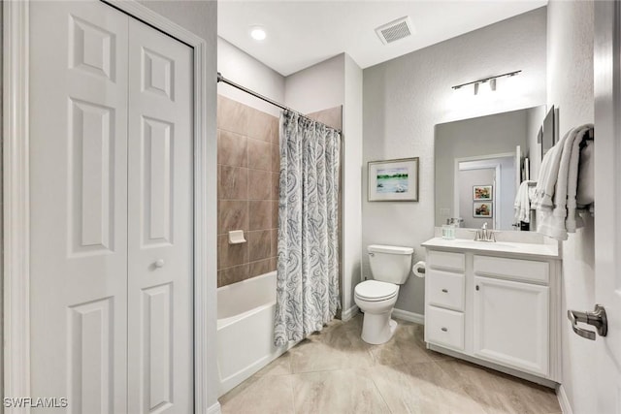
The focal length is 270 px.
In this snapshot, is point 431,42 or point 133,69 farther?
point 431,42

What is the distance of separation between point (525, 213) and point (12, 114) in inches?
115

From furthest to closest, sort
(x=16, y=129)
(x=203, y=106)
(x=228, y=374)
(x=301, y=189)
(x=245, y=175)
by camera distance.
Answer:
(x=245, y=175), (x=301, y=189), (x=228, y=374), (x=203, y=106), (x=16, y=129)

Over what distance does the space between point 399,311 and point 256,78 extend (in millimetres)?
2802

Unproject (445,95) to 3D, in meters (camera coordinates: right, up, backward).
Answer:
(1.24, 1.02, -2.46)

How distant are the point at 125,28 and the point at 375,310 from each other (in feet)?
7.47

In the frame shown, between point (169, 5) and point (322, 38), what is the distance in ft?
5.04

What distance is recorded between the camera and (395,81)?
8.98ft

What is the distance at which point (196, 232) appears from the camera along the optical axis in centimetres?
135

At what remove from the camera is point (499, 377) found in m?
1.79

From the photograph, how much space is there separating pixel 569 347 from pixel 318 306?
1.59 metres

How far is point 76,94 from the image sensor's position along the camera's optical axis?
991 millimetres

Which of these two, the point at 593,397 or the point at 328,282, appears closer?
the point at 593,397

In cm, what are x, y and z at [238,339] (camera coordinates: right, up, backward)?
(-46, -84, -170)

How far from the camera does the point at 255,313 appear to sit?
5.98 ft

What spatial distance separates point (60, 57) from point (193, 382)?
152cm

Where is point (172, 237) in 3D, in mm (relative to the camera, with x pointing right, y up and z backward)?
(-660, -144, -1284)

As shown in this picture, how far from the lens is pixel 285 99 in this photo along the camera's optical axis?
10.3 ft

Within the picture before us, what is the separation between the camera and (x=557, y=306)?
159cm

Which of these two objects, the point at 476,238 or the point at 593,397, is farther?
the point at 476,238

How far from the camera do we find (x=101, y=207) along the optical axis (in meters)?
1.06

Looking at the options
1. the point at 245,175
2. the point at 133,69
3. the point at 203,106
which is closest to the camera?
the point at 133,69

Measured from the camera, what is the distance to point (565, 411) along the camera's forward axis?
147 centimetres
